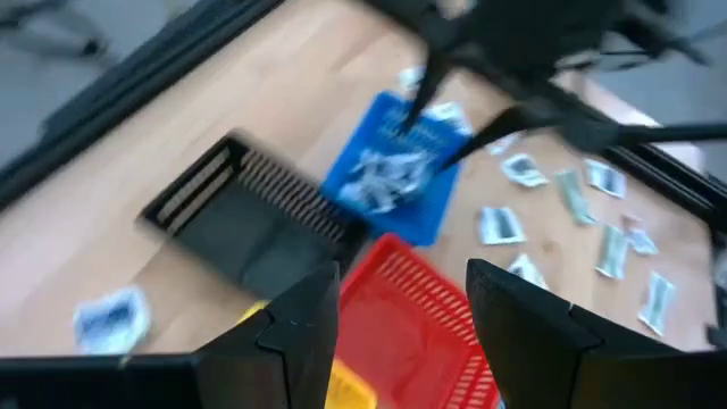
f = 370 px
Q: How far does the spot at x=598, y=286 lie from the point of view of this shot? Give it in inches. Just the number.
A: 17.5
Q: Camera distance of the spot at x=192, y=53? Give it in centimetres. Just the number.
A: 40.6
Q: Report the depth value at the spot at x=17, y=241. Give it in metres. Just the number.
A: 0.286
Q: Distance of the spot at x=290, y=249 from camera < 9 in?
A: No.
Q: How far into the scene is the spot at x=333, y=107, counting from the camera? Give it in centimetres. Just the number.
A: 44.9
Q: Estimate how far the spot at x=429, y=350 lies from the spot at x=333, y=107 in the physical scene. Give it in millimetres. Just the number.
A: 294
